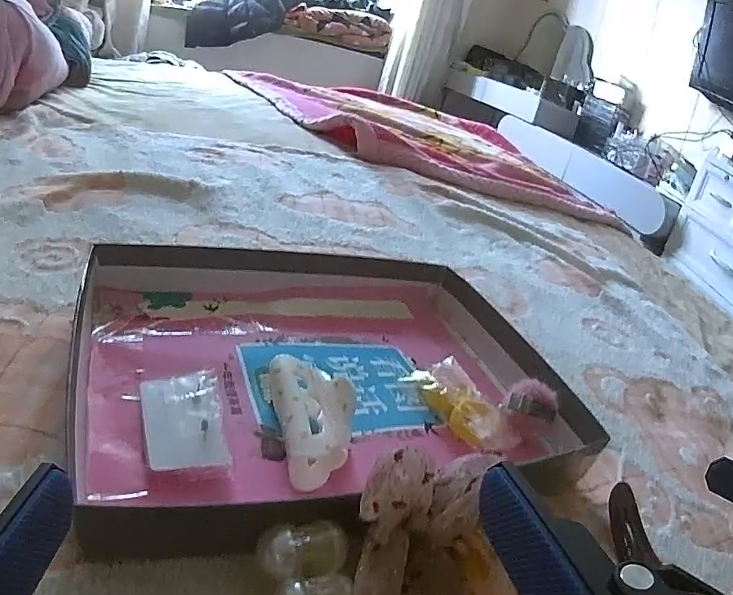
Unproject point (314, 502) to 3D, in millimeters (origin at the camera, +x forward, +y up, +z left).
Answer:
(184, -79, 18)

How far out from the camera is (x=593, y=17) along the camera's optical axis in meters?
2.32

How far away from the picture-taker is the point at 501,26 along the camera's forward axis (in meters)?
2.83

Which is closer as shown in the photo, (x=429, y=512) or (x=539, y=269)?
(x=429, y=512)

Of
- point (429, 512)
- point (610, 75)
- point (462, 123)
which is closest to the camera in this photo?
point (429, 512)

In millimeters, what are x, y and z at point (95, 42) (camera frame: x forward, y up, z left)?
(1779, 1160, 1129)

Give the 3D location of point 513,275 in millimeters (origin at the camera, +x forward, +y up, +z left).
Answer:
(601, 28, -182)

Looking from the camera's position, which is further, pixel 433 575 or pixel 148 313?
pixel 148 313

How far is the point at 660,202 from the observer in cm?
164.2

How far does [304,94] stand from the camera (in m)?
1.39

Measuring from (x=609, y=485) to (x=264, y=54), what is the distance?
9.055 feet

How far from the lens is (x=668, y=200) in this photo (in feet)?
5.32

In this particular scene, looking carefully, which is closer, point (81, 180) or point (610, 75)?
point (81, 180)

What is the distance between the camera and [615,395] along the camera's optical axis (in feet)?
1.38

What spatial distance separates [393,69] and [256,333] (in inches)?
108.20

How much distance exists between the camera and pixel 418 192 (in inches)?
29.65

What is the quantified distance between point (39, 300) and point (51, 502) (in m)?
0.27

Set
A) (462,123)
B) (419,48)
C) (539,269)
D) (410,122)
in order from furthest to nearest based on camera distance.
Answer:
(419,48), (462,123), (410,122), (539,269)

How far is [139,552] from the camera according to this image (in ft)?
0.54

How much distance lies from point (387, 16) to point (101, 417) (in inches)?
124.15

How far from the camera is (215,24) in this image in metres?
2.35

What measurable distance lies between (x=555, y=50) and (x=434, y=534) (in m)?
3.22

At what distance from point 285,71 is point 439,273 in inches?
100.30
